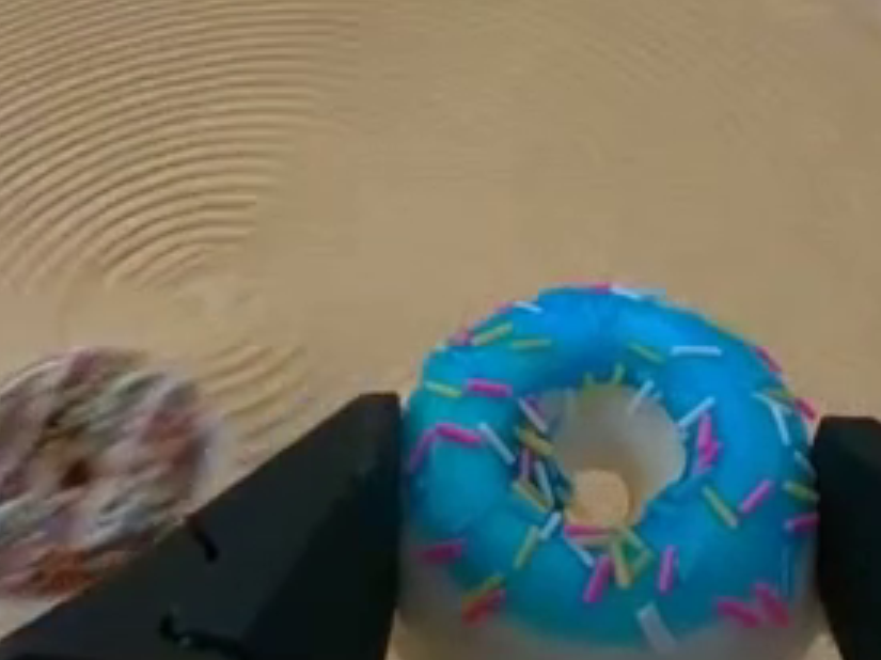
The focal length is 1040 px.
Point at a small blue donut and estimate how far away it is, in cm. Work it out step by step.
Position in the image: (600, 635)
Endpoints: (405, 517), (815, 517)
Size in the image = 815 - 405 = 410 px
Actual size ≈ 3.9 cm
Distance = focal length × actual size / size in the image = 1040 × 3.9 / 410 = 9.9 cm
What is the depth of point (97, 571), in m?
0.153
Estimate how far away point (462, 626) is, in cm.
9.3
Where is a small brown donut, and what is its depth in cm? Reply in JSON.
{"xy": [75, 466], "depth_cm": 16.6}
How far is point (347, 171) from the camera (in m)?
0.239
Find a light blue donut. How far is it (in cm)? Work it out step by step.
Position in the image: (716, 546)
Endpoints: (408, 467), (808, 467)
Size in the image = 808 - 408 = 400 px
Actual size ≈ 3.9 cm
Distance = focal length × actual size / size in the image = 1040 × 3.9 / 400 = 10.1 cm
